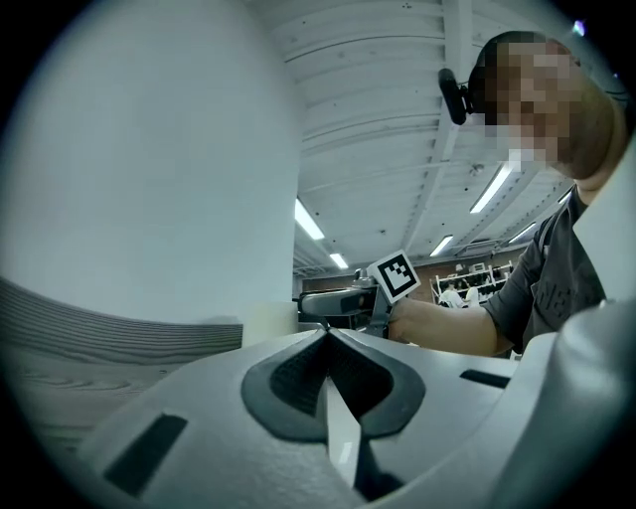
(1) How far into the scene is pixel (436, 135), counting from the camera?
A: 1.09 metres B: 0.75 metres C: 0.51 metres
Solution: A
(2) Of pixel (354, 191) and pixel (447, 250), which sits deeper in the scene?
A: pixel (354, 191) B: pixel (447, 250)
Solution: B
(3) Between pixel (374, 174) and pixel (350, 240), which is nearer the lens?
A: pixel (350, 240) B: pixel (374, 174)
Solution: B
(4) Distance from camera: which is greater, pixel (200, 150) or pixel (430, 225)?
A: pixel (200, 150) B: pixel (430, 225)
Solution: B
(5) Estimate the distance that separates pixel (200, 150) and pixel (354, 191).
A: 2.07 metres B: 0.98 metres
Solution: A
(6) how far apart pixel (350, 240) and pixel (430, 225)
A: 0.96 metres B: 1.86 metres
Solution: B
